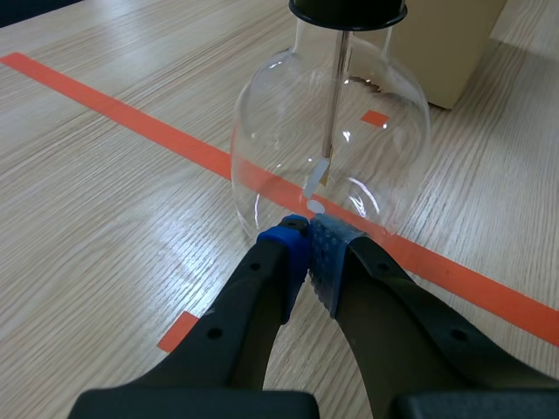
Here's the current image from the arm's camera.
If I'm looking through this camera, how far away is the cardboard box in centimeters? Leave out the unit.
25.1
